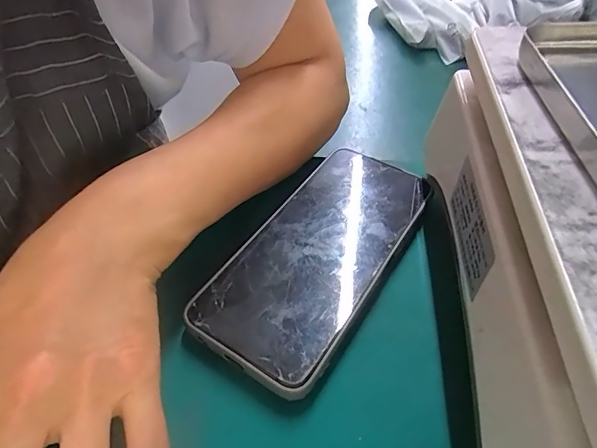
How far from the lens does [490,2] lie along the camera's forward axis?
1.549 feet

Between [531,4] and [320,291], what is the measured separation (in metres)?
0.410

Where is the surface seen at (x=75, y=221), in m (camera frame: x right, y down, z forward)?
(-0.094, -0.001, 0.187)

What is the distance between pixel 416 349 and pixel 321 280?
0.197 feet

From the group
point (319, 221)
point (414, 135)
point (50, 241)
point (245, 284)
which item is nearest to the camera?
point (50, 241)

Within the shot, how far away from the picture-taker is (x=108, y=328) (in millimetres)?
176

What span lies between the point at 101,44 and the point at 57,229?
3.55 inches

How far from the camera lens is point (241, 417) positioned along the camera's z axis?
202 millimetres

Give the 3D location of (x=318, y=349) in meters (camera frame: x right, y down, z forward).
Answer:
(0.010, 0.060, 0.206)

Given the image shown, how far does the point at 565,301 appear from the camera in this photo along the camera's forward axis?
0.328 feet

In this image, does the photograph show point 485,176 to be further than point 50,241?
No

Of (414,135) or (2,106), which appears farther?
(414,135)

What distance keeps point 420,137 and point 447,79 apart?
11.0 centimetres

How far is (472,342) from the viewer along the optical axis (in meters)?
0.166

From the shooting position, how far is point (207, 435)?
19.9 centimetres

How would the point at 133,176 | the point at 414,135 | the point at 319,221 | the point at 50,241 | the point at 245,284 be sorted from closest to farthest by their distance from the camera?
the point at 50,241 → the point at 133,176 → the point at 245,284 → the point at 319,221 → the point at 414,135

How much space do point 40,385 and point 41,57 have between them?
0.142 metres

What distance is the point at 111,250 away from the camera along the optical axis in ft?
0.618

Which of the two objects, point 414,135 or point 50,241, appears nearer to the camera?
point 50,241

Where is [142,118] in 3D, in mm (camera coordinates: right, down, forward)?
(-96, -65, 272)

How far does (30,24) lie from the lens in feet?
0.627

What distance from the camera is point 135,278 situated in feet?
0.630

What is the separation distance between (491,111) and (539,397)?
0.317ft
